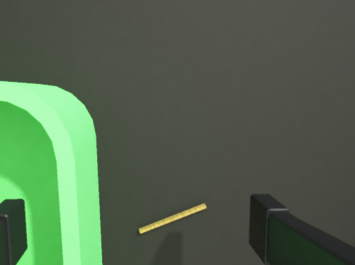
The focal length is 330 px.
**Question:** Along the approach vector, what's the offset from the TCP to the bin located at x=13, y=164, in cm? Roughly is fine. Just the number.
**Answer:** 6

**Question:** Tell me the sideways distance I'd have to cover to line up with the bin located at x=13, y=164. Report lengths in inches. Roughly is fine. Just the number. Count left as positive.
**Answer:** 3

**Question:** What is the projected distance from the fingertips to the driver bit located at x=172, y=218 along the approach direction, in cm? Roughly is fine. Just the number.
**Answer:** 6

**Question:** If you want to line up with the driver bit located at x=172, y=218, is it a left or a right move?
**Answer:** right

